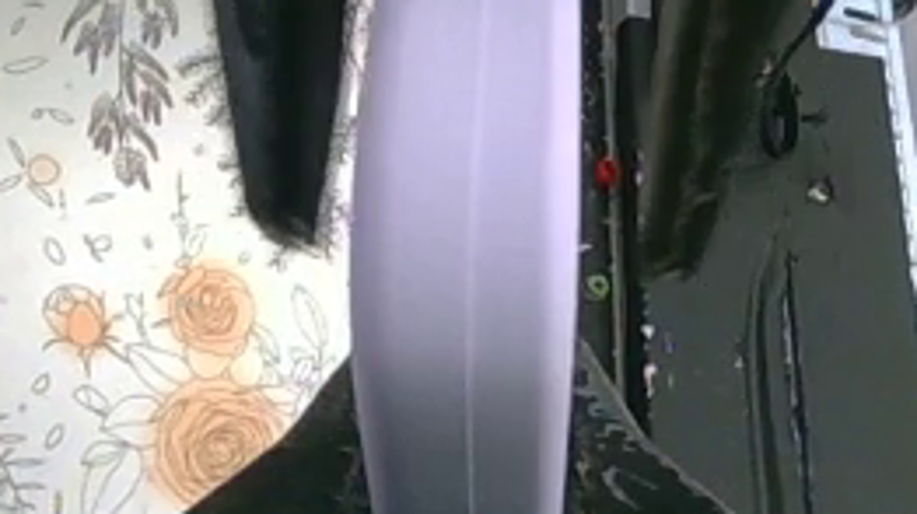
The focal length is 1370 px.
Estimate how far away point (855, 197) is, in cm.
52.7
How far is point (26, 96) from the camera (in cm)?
41.4
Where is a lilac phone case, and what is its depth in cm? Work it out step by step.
Position in the image: (463, 277)
Endpoints: (350, 286), (574, 290)
Size in the image = √((574 − 350)² + (290 − 286)²) = 224 px
Real size ≈ 1.2 cm
Depth = focal length × real size / size in the image = 1370 × 1.2 / 224 = 7.3 cm
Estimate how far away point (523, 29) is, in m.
0.080
